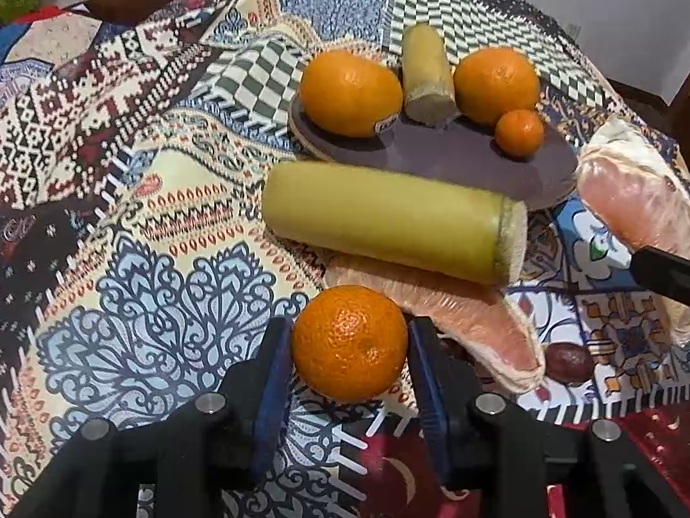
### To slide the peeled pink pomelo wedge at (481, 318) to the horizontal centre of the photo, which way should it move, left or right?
Left.

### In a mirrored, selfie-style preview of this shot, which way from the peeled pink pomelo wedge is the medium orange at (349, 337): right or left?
Right.

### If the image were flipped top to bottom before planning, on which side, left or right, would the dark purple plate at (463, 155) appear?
Right.

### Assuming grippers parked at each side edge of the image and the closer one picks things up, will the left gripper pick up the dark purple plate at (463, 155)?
No.

